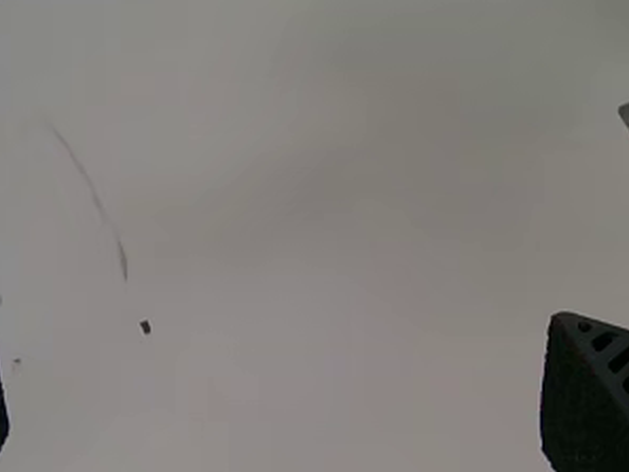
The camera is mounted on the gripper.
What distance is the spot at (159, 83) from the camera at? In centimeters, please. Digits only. 41.2
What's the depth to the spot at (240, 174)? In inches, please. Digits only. 15.1
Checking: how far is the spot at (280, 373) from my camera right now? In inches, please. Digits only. 13.2
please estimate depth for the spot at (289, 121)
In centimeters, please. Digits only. 39.3
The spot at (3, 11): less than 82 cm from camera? yes
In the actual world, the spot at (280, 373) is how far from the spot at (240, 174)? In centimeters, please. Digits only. 9.8
